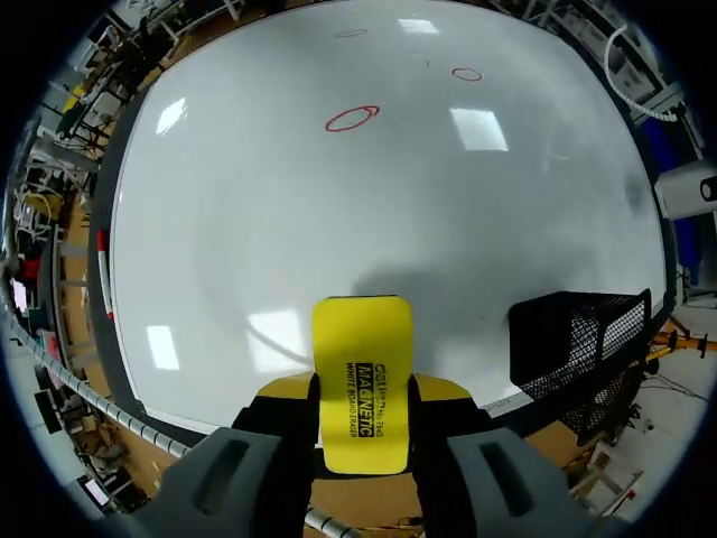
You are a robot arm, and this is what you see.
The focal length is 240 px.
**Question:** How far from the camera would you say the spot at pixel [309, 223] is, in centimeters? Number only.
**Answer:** 16.9

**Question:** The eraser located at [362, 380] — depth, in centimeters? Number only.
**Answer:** 11.0

